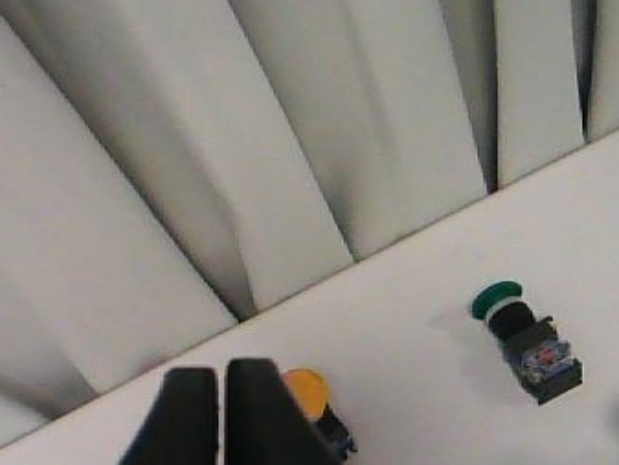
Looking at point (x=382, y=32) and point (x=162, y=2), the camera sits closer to point (x=162, y=2).
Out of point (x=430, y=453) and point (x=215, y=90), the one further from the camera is point (x=430, y=453).
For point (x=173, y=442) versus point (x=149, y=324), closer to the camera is point (x=173, y=442).
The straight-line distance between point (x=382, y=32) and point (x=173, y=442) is 47.3 cm.
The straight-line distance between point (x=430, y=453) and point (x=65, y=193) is 29.4 cm.
